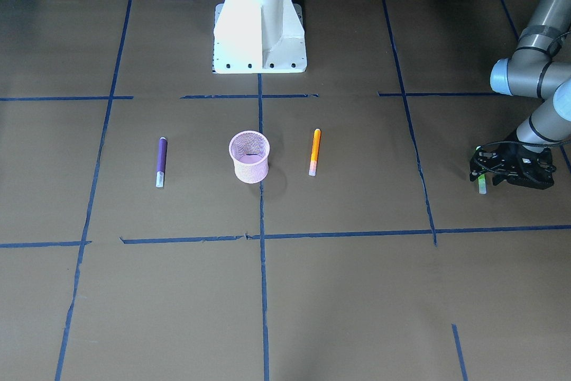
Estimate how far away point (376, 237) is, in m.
0.846
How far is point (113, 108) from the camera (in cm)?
96.0
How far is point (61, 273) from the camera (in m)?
0.781
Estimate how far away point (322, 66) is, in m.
1.053
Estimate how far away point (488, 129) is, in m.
0.990
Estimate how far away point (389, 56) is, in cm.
107.7
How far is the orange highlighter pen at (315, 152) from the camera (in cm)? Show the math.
Edges: (312, 176), (318, 128)
Actual span: about 13.1 cm
Span in pixels = sqrt((318 - 312)^2 + (176 - 128)^2) = 48 px
Focal length: about 360 px
Depth = focal length * actual span / span in pixels = 360 * 13.1 / 48 = 98.2 cm
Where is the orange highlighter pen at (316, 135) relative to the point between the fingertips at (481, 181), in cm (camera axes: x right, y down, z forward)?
-40.7, -11.9, 3.5
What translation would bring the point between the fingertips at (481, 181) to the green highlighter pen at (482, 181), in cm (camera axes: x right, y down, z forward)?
0.6, 0.0, 0.6
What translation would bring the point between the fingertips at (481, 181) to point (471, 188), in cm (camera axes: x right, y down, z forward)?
-2.3, 1.7, 0.3
